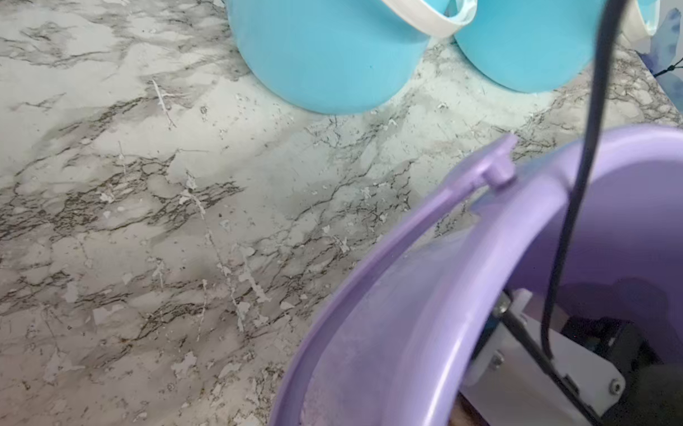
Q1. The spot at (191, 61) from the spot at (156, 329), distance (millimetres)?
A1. 210 millimetres.

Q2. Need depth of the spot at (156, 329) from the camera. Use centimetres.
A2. 25.7 centimetres.

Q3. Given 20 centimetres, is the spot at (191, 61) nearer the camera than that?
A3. No.

